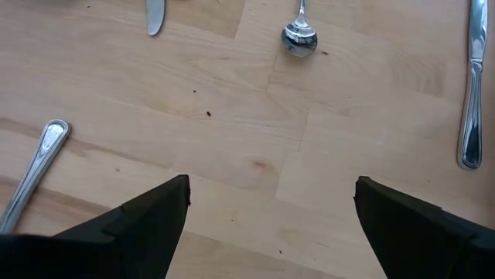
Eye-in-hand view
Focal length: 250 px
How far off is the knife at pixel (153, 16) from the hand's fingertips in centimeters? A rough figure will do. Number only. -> 23
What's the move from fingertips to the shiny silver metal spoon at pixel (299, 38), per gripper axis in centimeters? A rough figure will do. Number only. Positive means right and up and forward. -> (+4, +6, +17)
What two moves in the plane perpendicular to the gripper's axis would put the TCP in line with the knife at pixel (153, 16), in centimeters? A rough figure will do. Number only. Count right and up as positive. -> (-11, +8)
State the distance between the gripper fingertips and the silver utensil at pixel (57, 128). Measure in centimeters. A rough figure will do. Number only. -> 22
